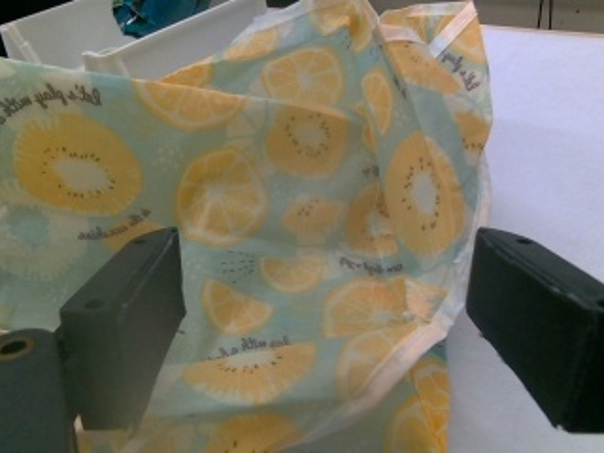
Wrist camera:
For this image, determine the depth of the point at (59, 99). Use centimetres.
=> The depth is 14.7 cm.
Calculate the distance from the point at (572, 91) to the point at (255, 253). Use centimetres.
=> About 30.0 cm.
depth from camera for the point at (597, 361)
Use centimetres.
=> It's about 6.7 cm away.
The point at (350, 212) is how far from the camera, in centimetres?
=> The point at (350, 212) sits about 21.2 cm away.
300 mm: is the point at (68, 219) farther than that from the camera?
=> No
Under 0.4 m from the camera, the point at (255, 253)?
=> Yes
